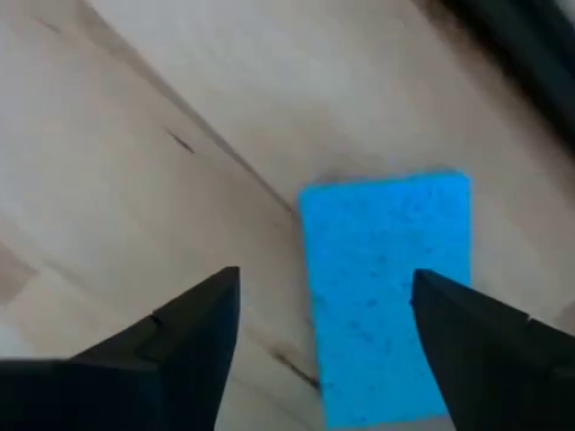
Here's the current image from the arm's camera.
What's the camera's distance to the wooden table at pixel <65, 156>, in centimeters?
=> 16.1 cm
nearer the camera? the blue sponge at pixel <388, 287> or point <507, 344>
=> point <507, 344>
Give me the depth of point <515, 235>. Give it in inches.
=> 6.3 in
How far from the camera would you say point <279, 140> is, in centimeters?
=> 15.6 cm
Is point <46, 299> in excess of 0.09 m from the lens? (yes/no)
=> yes
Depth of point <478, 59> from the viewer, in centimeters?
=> 14.6 cm
